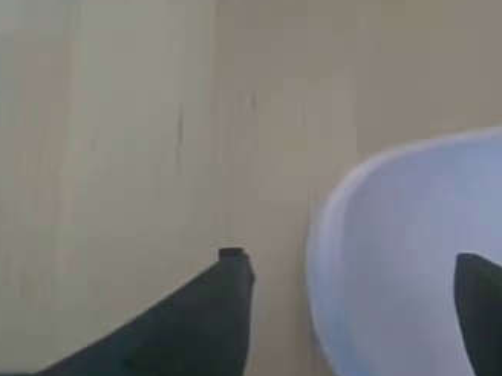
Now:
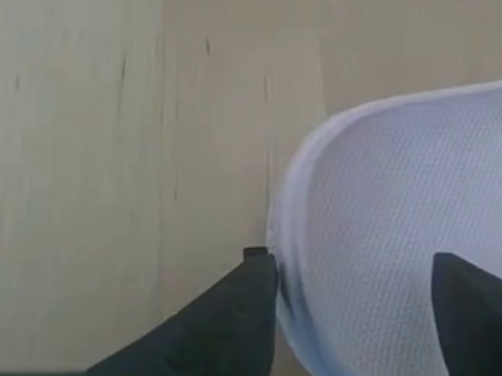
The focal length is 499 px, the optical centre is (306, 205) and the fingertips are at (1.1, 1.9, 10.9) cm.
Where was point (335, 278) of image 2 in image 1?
[369, 300]
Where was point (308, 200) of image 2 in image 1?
[344, 228]
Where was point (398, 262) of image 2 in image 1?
[427, 279]
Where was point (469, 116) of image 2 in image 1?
[485, 157]
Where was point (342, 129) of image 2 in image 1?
[374, 168]
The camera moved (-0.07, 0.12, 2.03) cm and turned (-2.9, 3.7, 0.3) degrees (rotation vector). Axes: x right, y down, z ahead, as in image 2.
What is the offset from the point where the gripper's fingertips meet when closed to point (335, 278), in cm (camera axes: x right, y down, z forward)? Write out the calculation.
Match in image 1: (369, 300)
Lens distortion: small
With the camera's turn undone = (369, 300) rotated by (2.9, -3.7, -0.3) degrees = (337, 273)
Disparity in y = 273 − 278 = -5 px, too small to triangulate
Depth by eye ≈ 11.4 cm
Right of the camera = (x − centre x) × depth ÷ focal length = (335 − 306) × 11.4 ÷ 499 = 0.7 cm
Down from the camera = (y − centre y) × depth ÷ focal length = (278 − 205) × 11.4 ÷ 499 = 1.7 cm
Offset = (right, down, depth) − fingertips = (0.7, 1.7, 11.4) − (1.1, 1.9, 10.9) = (-0.4, -0.2, 0.5) cm
Between the fingers? maybe
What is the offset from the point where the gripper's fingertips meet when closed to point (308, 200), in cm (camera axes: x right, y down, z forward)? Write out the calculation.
Match in image 1: (344, 228)
Lens distortion: small
With the camera's turn undone = (344, 228) rotated by (2.9, -3.7, -0.3) degrees = (312, 203)
Disparity in x = 312 − 308 = 4 px, too small to triangulate
Depth by eye ≈ 11.5 cm
Right of the camera = (x − centre x) × depth ÷ focal length = (308 − 306) × 11.5 ÷ 499 = 0.0 cm
Down from the camera = (y − centre y) × depth ÷ focal length = (200 − 205) × 11.5 ÷ 499 = -0.1 cm
Offset = (right, down, depth) − fingertips = (0.0, -0.1, 11.5) − (1.1, 1.9, 10.9) = (-1.1, -2.0, 0.6) cm
Between the fingers? maybe
